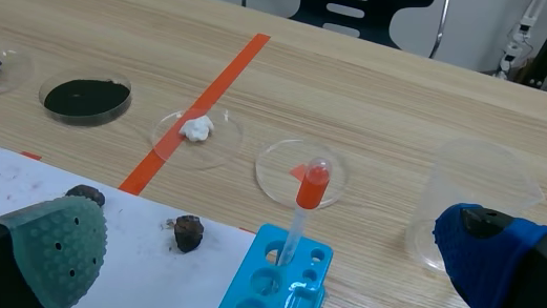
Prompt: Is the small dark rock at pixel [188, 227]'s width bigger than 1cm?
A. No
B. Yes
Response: B

